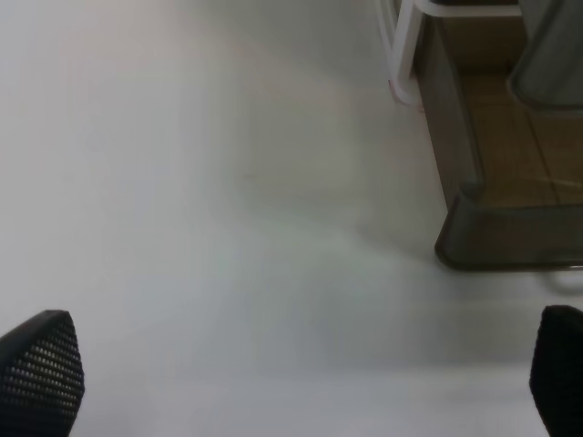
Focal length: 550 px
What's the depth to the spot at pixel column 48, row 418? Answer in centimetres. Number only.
10.8
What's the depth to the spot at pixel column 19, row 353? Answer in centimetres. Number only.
9.9
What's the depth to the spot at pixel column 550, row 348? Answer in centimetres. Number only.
11.2
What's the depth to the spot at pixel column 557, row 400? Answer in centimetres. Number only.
11.0
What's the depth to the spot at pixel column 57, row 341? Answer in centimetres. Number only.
11.1
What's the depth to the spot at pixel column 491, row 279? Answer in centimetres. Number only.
26.5
